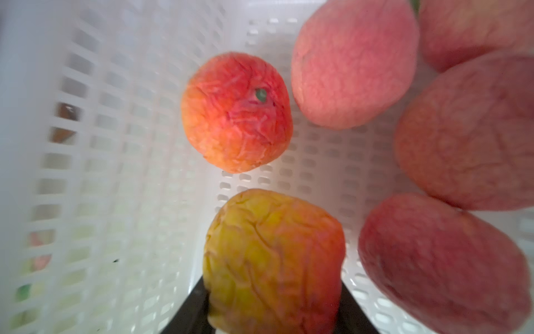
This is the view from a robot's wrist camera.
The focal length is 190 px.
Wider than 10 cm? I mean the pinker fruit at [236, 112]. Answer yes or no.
No
